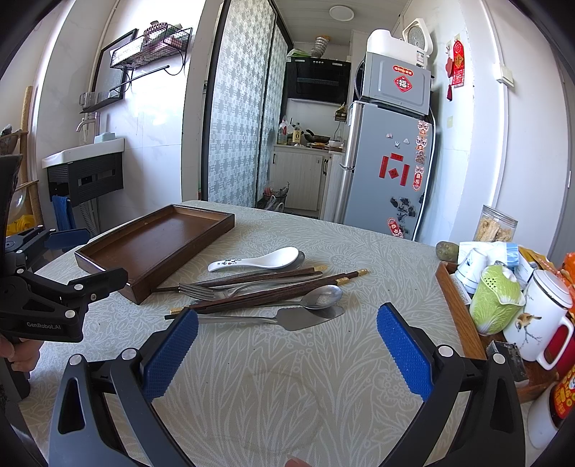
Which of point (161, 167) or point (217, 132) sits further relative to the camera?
point (217, 132)

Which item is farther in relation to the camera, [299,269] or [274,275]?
[299,269]

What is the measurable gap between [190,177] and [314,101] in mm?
2111

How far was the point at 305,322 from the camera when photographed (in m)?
0.23

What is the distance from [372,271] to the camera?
352mm

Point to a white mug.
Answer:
(539, 316)

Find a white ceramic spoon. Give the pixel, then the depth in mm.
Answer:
(259,261), 327 mm

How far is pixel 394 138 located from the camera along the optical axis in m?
0.80

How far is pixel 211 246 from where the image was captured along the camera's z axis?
1.234 ft

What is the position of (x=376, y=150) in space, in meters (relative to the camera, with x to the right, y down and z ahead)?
(0.387, -0.397, 0.838)

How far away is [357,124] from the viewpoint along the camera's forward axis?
0.81 m

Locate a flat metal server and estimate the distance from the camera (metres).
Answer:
(302,317), 0.241 metres

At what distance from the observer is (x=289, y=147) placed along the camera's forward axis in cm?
213.2

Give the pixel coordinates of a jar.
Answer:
(495,224)

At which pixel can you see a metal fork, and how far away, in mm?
(223, 294), 261 mm

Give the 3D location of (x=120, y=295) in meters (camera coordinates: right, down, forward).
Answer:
(-0.217, 0.069, 0.223)

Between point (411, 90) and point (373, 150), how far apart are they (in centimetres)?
35.5

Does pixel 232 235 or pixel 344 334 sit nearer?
pixel 344 334

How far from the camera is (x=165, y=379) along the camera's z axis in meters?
0.07

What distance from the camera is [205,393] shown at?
5.57 inches

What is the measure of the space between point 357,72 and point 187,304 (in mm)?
1124

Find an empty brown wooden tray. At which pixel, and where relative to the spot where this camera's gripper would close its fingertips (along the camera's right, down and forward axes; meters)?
[155, 244], offset (-0.232, -0.033, 0.208)

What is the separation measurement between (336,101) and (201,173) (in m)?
2.02
